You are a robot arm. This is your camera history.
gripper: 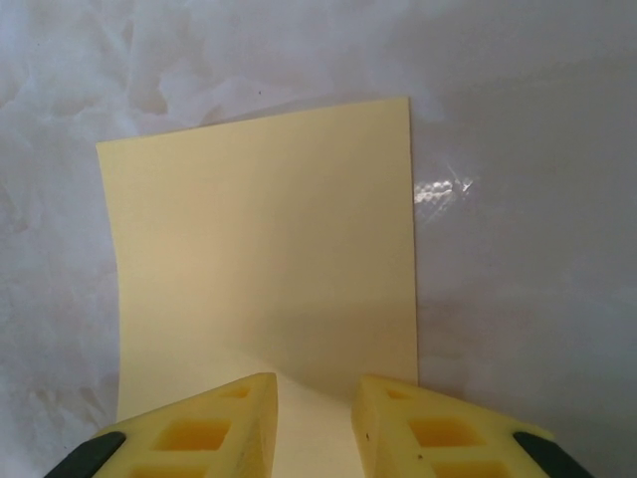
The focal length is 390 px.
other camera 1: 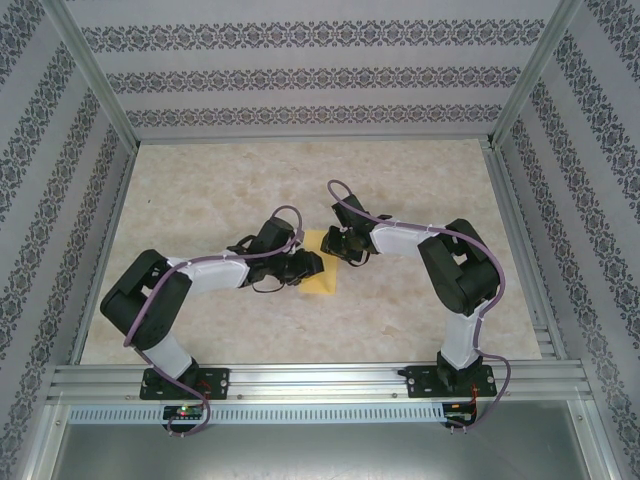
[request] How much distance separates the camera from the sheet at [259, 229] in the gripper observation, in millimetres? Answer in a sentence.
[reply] Relative to the camera, the sheet at [259, 229] in the gripper observation sits at a depth of 96 millimetres.
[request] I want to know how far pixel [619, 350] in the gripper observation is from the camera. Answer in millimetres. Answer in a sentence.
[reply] The camera's distance to pixel [619, 350] in the gripper observation comes out to 67 millimetres.
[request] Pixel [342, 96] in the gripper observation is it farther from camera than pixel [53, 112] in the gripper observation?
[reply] no
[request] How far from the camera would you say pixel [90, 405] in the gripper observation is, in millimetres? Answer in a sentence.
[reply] The camera sees pixel [90, 405] in the gripper observation at a depth of 151 millimetres.
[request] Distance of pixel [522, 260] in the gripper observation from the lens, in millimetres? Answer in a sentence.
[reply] As far as I can tell, pixel [522, 260] in the gripper observation is 71 millimetres from the camera.
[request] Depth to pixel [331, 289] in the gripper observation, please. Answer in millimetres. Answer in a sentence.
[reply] From the lens, pixel [331, 289] in the gripper observation is about 90 millimetres away.
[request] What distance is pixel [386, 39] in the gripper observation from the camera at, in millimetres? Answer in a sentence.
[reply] Pixel [386, 39] in the gripper observation appears at a camera distance of 74 millimetres.
